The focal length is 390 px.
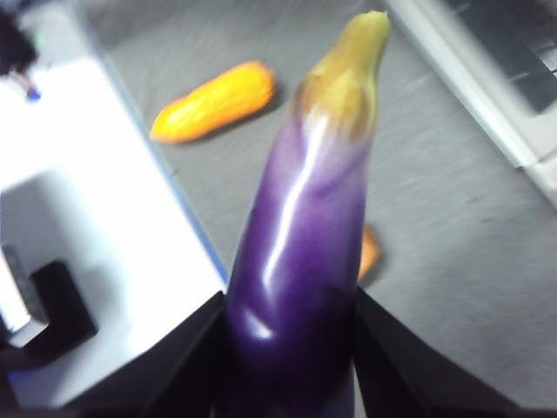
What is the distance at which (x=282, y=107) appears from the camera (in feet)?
1.44

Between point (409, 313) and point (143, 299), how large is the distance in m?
0.26

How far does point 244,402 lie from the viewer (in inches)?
3.69

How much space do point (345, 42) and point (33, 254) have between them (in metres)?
0.42

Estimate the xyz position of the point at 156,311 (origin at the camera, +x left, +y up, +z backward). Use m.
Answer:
(0.128, -0.102, -0.389)

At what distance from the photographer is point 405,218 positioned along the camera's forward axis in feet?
1.32

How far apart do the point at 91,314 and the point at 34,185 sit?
15.8 centimetres

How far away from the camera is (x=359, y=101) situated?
99mm

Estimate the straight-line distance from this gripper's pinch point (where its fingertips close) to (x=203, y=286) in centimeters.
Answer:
28.7

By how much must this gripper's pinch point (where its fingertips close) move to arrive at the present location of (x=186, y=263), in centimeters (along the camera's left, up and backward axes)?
(10.2, -2.7, -27.7)

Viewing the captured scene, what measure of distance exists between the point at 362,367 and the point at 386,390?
16mm

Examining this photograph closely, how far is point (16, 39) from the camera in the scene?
437 mm

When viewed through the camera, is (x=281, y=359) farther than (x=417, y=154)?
No

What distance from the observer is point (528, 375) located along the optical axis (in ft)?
1.19

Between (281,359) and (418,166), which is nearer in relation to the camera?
(281,359)

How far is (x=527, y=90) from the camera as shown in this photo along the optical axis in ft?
1.17

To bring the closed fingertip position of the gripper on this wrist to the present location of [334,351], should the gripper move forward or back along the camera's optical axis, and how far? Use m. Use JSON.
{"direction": "back", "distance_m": 0.028}

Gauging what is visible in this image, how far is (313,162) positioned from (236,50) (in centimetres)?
41.1

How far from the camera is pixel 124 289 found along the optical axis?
39.5cm

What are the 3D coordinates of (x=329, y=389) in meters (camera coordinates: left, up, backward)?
(-0.010, -0.043, -0.094)

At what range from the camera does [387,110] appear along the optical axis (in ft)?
1.42

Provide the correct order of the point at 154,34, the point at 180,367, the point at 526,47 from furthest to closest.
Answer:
the point at 154,34 > the point at 526,47 > the point at 180,367

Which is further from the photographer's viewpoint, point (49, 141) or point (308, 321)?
point (49, 141)

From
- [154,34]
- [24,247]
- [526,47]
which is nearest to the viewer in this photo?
[526,47]

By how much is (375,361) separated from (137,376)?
0.05m

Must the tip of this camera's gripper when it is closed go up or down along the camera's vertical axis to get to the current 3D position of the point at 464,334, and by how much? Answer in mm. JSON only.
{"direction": "down", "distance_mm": 91}

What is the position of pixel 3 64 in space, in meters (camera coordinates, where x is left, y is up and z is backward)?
(0.312, 0.158, -0.433)
